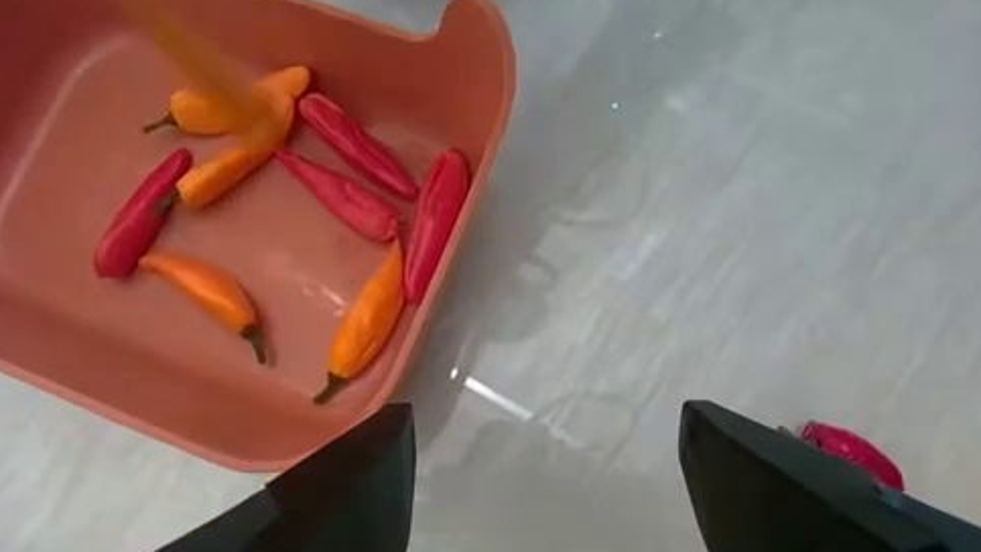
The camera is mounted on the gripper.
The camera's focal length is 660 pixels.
Q1. To slide the small red pepper @ (124, 242) away from the centre of the photo, which side of it should you push on, left or right?
A1. right

Q2. Suppose the small red pepper @ (124, 242) gets flicked horizontally so it crosses the whole picture before leaving. Does it go right or left?
A2. right

